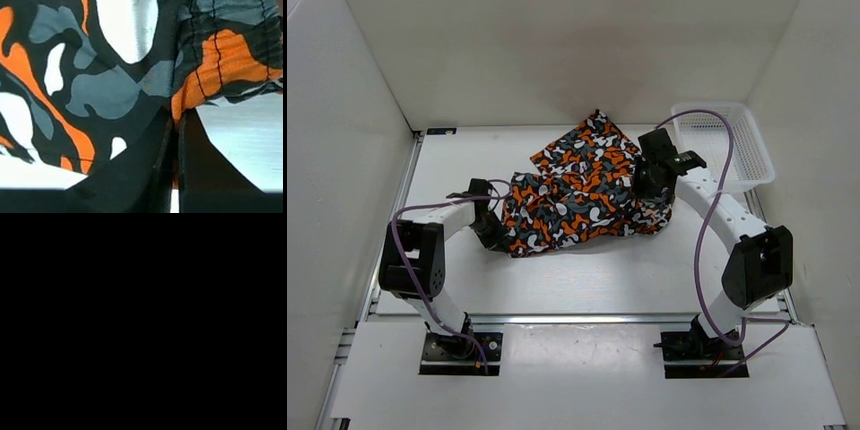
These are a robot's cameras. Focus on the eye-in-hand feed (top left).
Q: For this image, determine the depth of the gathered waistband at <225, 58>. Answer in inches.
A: ~5.1 inches
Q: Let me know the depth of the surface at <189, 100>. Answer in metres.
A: ~0.133 metres
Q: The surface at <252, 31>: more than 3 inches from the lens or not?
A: yes
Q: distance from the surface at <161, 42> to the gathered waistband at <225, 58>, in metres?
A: ~0.020 metres
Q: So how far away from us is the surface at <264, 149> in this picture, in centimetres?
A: ~30.6 centimetres
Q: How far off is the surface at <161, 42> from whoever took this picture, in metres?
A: ~0.136 metres
